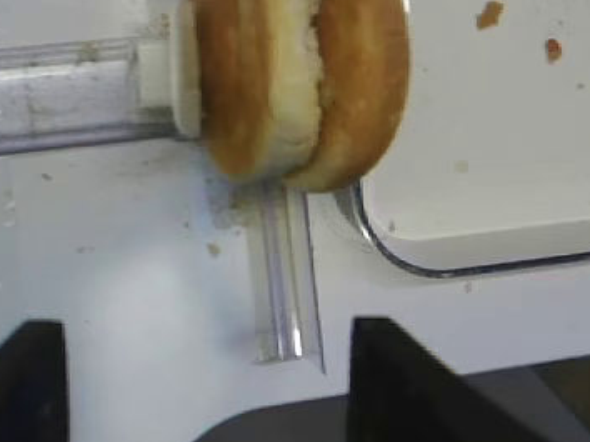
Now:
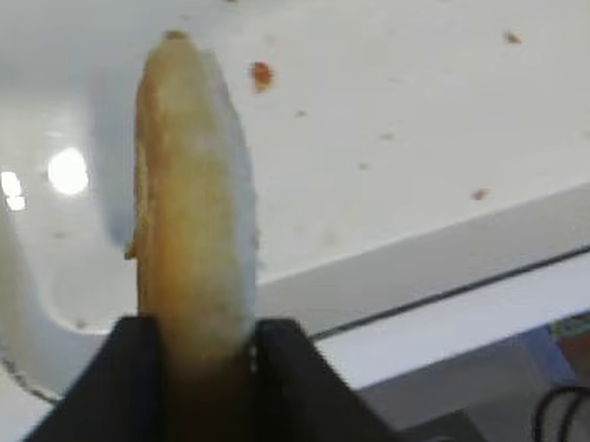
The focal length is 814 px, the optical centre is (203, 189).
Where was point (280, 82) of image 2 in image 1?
[566, 57]
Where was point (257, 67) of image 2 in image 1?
[550, 42]
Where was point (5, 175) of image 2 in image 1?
hidden
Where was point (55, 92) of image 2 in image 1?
hidden
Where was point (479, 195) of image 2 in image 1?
out of view
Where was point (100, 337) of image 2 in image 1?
[402, 245]
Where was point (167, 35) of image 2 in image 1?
[488, 5]
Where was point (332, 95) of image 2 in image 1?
out of view
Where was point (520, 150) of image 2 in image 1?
out of view
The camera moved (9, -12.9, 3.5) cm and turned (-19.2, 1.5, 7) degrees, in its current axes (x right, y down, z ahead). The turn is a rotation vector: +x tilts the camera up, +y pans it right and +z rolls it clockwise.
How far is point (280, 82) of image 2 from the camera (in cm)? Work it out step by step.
Match in image 1: (566, 57)
Lens distortion: small
Corrected for the turn = (566, 57) rotated by (19.2, -1.5, -7) degrees = (547, -297)
Shift in y = -297 - 82 = -379 px
Pixels from centre = -297 - 189 = -486 px
Depth = (focal length * move down - pixels from centre * move ahead) / shift = (814 * (-12.9) - (-486) * 3.5) / (-379) = (-10500.6 - (-1701)) / (-379) = -8799.6 / (-379) = 23.2 cm
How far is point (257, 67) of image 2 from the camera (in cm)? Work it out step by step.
Match in image 1: (550, 42)
Lens distortion: small
Corrected for the turn = (550, 42) rotated by (19.2, -1.5, -7) degrees = (530, -314)
Shift in y = -314 - 67 = -381 px
Pixels from centre = -314 - 189 = -503 px
Depth = (focal length * move down - pixels from centre * move ahead) / shift = (814 * (-12.9) - (-503) * 3.5) / (-381) = (-10500.6 - (-1760.5)) / (-381) = -8740.1 / (-381) = 22.9 cm
